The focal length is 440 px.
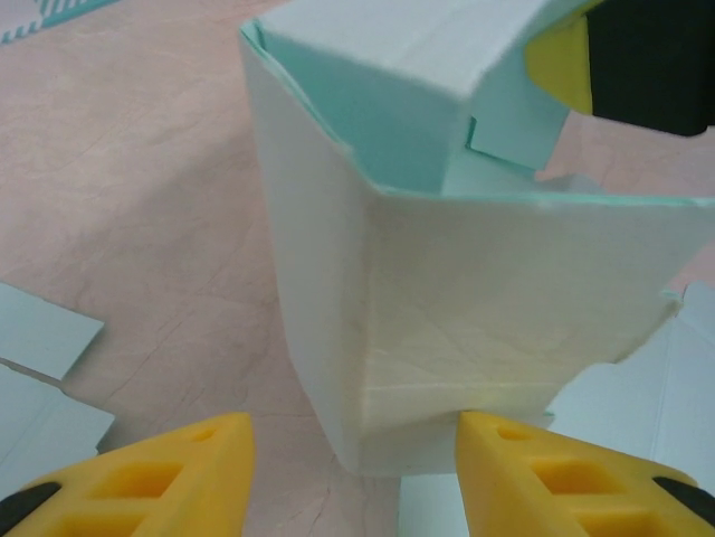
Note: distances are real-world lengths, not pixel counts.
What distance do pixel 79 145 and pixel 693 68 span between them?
35.4cm

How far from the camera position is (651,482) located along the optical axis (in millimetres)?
62

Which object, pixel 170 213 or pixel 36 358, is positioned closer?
pixel 36 358

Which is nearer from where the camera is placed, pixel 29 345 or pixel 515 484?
pixel 515 484

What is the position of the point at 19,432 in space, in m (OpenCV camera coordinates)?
(-0.161, 0.079, 0.211)

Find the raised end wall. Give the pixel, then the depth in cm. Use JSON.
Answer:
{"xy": [448, 326], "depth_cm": 6.8}

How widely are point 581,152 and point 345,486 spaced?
306mm

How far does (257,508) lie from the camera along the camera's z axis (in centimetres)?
20.2

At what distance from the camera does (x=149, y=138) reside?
0.324 m

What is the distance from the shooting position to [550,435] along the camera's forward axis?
0.252ft

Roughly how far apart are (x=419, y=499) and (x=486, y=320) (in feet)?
0.572

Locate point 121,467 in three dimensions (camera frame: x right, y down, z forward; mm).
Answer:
(-37, 31, 69)

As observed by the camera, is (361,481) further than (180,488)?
Yes

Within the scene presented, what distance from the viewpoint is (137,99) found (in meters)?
0.347

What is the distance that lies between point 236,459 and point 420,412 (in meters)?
0.037

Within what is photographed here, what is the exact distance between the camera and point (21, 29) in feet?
1.328

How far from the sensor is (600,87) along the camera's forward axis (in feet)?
0.504

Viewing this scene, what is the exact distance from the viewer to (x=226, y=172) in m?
0.311
